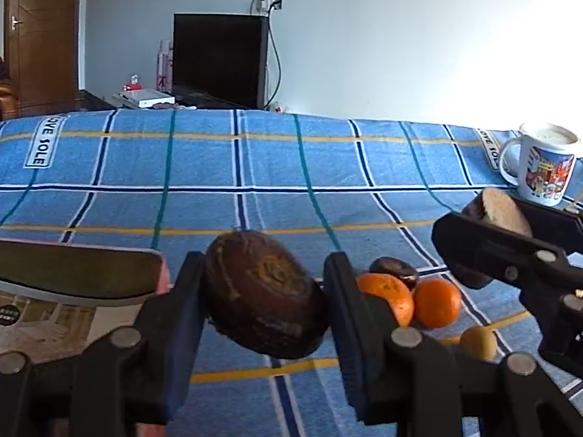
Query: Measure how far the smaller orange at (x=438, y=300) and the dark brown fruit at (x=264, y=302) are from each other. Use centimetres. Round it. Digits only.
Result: 18
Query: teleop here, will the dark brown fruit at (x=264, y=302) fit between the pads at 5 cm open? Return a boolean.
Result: true
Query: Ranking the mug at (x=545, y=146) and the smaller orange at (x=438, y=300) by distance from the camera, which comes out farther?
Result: mug
